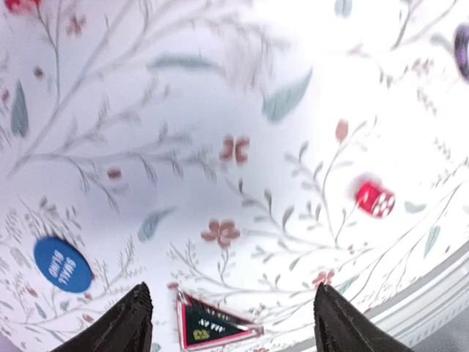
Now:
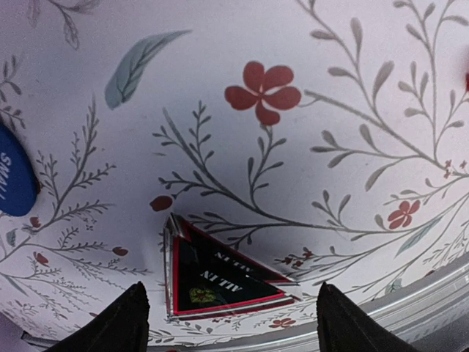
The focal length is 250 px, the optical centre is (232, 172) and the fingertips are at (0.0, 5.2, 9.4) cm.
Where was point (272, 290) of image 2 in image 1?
[243, 329]
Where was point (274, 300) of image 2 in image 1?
[246, 335]
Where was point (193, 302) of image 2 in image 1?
[196, 339]
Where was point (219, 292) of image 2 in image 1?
[211, 332]
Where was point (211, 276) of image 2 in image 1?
[205, 322]
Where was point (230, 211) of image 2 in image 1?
[211, 287]
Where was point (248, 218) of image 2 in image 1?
[222, 290]
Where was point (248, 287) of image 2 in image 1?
[229, 328]
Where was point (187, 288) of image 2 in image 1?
[191, 330]
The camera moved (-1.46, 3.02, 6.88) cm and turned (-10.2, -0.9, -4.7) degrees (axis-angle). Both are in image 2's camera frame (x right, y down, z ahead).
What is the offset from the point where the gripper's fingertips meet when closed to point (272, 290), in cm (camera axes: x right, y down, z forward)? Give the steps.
Same point in image 1: (243, 329)
Lens distortion: too large to triangulate
Depth ~ 9.6 cm
Right of the camera ~ 1.7 cm
Down from the camera ~ 5.0 cm
Offset = (right, down, depth) - fingertips = (1.7, 5.0, 9.6) - (0.0, 5.2, 9.4) = (1.7, -0.2, 0.2) cm
Between the fingers? yes
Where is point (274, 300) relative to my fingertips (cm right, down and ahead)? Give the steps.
Same point in image 1: (246, 335)
Lens distortion: too large to triangulate
Depth ~ 9.8 cm
Right of the camera ~ 1.8 cm
Down from the camera ~ 5.6 cm
Offset = (right, down, depth) - fingertips = (1.8, 5.6, 9.8) - (0.0, 5.2, 9.4) = (1.8, 0.4, 0.4) cm
Between the fingers? yes
